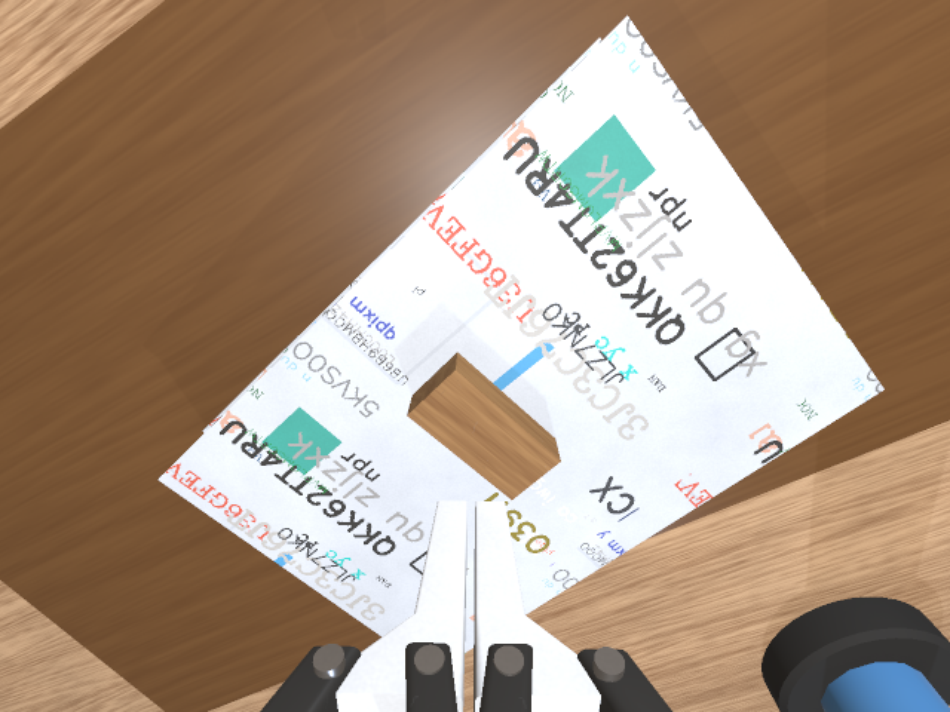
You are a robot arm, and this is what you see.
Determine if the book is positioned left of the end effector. no
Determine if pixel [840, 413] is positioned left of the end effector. no
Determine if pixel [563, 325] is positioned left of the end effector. no
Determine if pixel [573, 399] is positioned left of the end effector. no
